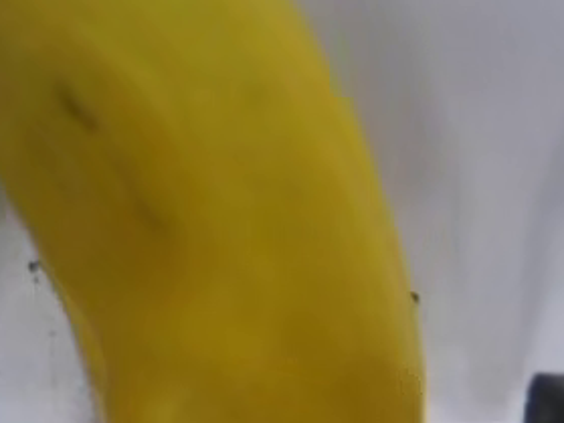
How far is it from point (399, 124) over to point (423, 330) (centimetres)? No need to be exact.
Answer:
3 centimetres
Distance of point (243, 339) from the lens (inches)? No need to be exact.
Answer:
4 inches
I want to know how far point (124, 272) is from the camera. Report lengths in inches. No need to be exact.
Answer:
4 inches
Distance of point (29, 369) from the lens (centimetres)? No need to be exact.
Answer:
12 centimetres
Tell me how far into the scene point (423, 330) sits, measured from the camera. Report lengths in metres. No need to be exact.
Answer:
0.13 metres
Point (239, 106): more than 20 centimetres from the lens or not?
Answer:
No
